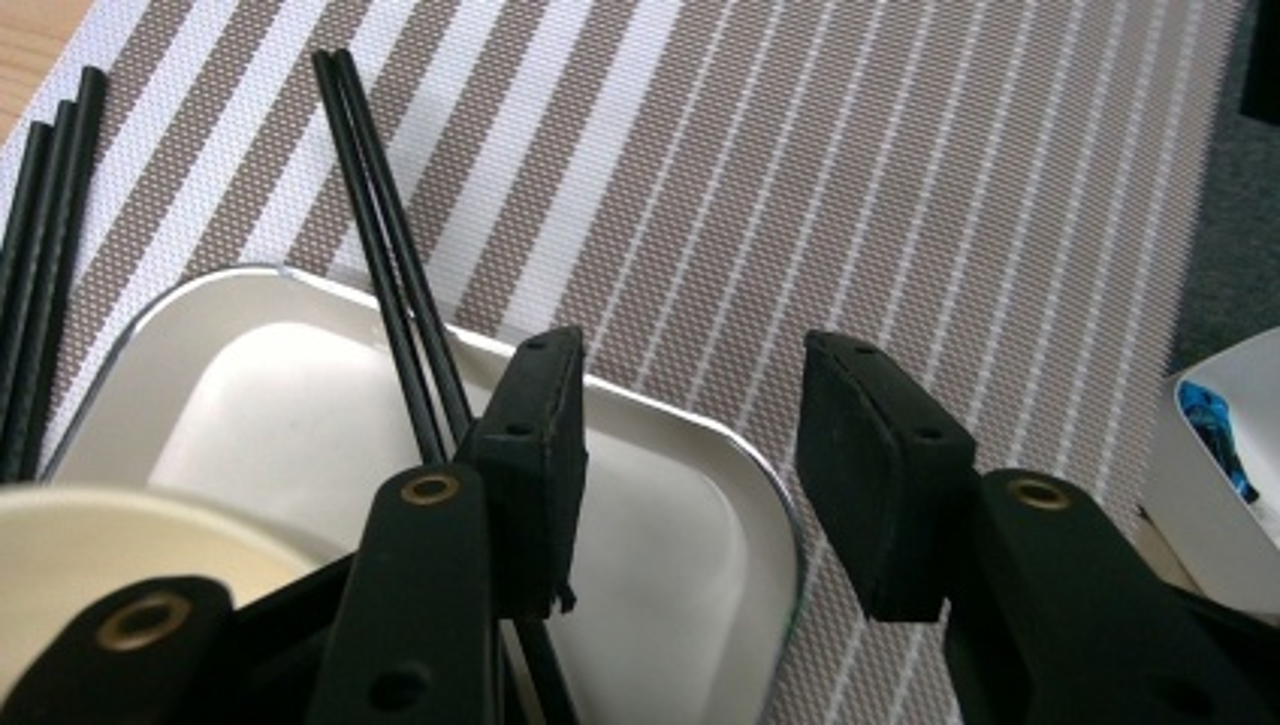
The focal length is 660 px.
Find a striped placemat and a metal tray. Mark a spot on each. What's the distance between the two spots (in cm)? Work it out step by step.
Striped placemat: at (713, 173), depth: about 16.7 cm
Metal tray: at (243, 412), depth: about 15.2 cm
Gap across the image: about 12.6 cm
Depth gap = 16.7 - 15.2 = 1.5 cm
Distance = sqrt(gap across the image^2 + depth gap^2) = sqrt(12.6^2 + 1.5^2) = 12.7 cm
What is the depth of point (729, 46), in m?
0.174
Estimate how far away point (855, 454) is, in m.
0.084
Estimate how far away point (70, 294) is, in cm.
16.0
